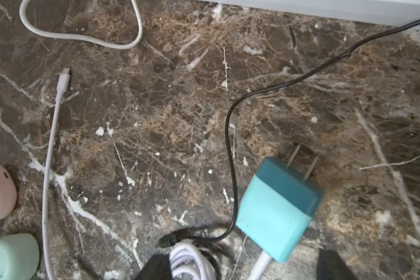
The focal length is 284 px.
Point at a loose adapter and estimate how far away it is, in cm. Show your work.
Pixel: (282, 206)
Endpoints: (251, 181), (312, 217)
Span in pixels = √((312 - 251)² + (217 - 181)²) = 71 px
Actual span ≈ 4.0 cm
Distance from the camera = focal length · actual span / span in pixels = 284 · 4.0 / 71 = 16.0 cm
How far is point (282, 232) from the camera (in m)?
0.164
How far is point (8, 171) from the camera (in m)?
0.302
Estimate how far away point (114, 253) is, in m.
0.237
